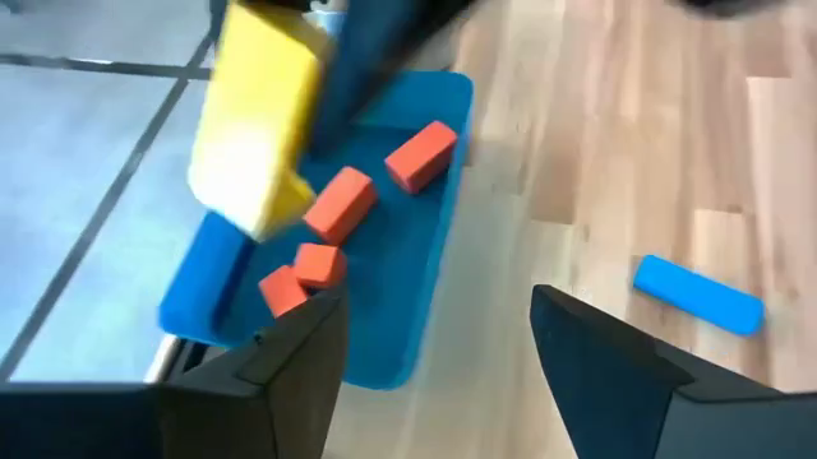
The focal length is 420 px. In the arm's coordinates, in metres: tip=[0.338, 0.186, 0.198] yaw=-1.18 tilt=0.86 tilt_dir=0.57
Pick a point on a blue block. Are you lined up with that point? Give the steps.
Blue block: at (710, 300)
Going straight down, the gripper lands at: (485, 398)
Offset right in the image ≈ 0.157 m
Offset up in the image ≈ 0.058 m
Image right, in the arm's axes = (cos(yaw), sin(yaw)) = (cos(-1.18), sin(-1.18)) = (0.381, -0.925)
Image up, in the arm's axes = (-sin(yaw), cos(yaw)) = (0.925, 0.381)
Move = offset right · image right + offset up · image up = 0.157 · (0.381, -0.925) + 0.058 · (0.925, 0.381) = (0.113, -0.123) m
New position = tip + move = (0.338, 0.186) + (0.113, -0.123) = (0.451, 0.063) m
Length of the move = √(0.113² + (-0.123)²) = 0.167 m
Lined up (within 0.02 m)? 0.167 ≥ 0.02, so no
